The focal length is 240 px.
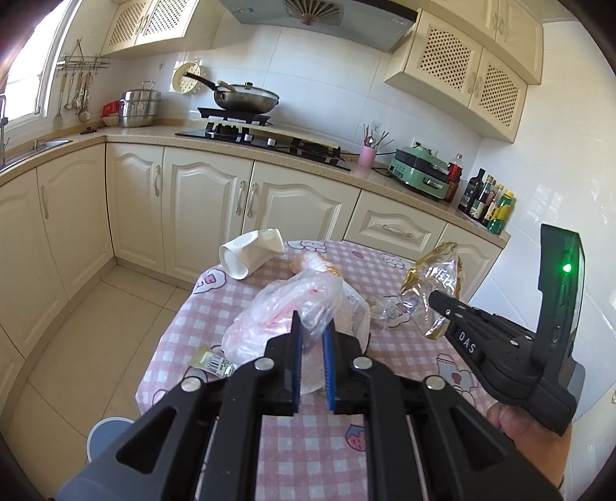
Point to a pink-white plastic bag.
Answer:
(292, 308)

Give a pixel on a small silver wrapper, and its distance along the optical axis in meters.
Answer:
[211, 362], 0.208 meters

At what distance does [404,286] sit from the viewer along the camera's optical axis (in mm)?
258

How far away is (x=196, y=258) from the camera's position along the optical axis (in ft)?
3.442

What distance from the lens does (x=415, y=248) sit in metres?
0.963

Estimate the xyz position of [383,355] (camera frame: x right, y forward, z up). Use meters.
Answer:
(0.094, 0.278, -0.126)

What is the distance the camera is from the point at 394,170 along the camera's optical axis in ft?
3.571

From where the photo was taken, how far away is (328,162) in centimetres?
91.1

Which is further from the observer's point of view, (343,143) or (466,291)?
(343,143)

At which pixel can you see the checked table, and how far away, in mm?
(314,453), 157 mm

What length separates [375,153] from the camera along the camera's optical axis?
45.65 inches

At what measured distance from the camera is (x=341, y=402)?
0.203 feet

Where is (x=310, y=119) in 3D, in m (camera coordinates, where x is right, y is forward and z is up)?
(0.000, 1.203, 0.796)

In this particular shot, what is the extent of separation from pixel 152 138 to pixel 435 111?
1.535 meters

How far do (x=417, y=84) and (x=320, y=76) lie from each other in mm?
545

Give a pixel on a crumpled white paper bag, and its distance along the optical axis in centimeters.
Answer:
[250,253], 30.7 centimeters

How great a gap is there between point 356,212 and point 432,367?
2.305 ft

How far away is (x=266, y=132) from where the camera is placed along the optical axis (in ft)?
2.891

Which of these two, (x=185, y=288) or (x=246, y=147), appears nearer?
(x=246, y=147)

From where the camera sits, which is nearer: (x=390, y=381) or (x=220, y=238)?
(x=390, y=381)

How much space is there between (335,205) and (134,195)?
94.3 cm
